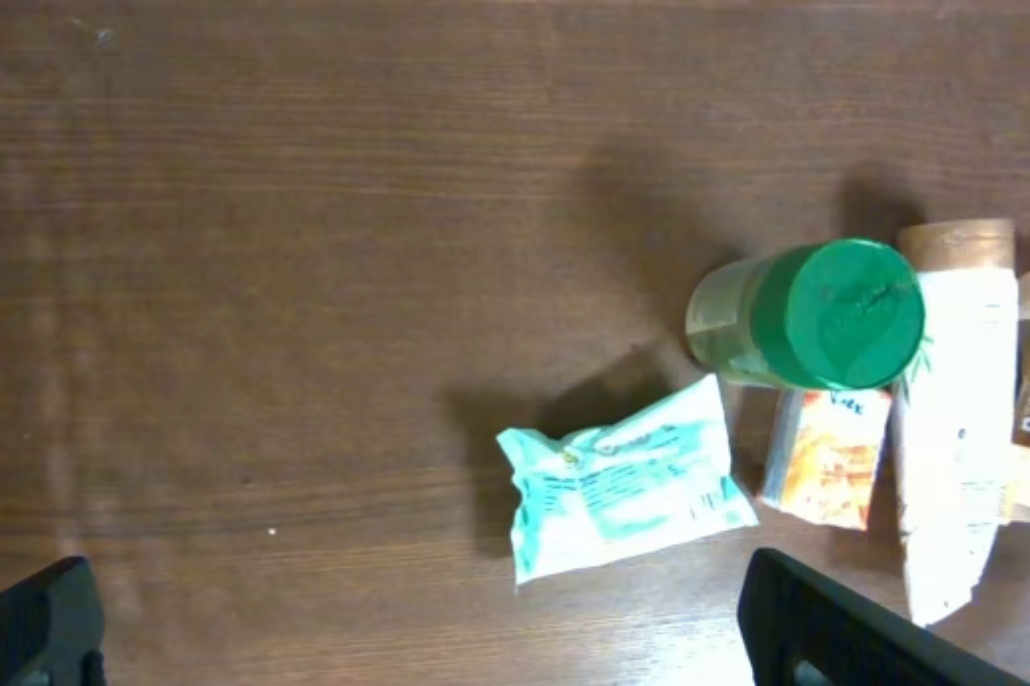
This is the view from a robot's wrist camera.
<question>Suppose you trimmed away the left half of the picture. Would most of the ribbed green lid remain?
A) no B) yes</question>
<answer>B</answer>
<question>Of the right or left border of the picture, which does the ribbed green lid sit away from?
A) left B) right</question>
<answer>A</answer>
